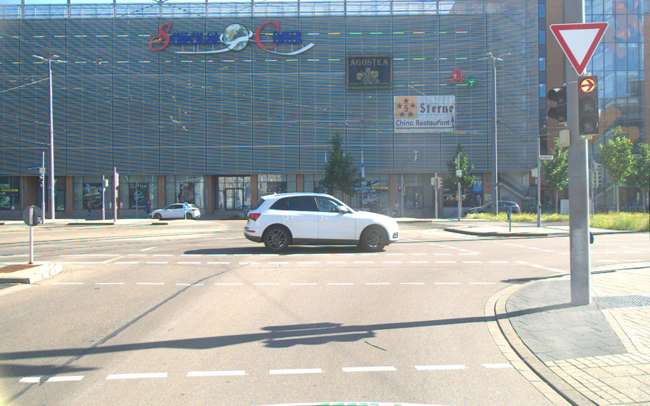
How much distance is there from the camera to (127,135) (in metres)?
63.0

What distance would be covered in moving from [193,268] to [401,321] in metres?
6.16

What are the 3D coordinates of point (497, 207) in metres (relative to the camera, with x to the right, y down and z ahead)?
(13.08, 0.60, 42.89)

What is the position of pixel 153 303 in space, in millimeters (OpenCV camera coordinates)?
(-2606, 1458, 8074)

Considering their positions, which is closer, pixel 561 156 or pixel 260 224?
pixel 260 224

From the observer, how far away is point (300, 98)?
62.7 meters

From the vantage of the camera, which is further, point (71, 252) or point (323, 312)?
point (71, 252)

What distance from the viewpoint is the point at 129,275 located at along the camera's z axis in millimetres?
10727

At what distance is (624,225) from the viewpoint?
1006 inches

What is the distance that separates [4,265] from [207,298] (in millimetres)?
5653

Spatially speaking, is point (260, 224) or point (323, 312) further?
point (260, 224)

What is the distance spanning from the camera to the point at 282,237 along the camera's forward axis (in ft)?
50.5

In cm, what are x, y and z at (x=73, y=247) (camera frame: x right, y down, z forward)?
(-805, 142, 1715)

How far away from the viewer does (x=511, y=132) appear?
6304cm

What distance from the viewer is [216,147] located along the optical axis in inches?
2473

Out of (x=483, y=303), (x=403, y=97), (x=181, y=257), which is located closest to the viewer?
(x=483, y=303)

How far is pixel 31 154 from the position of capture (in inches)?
2488

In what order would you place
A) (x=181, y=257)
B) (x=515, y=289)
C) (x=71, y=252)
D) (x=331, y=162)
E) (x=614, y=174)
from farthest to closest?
(x=331, y=162) > (x=614, y=174) > (x=71, y=252) > (x=181, y=257) > (x=515, y=289)

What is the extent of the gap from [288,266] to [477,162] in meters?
53.3

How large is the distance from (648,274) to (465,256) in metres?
4.56

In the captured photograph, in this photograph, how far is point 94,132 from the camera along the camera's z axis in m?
63.0

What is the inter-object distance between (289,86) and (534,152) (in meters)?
28.7

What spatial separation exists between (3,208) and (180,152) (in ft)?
70.9
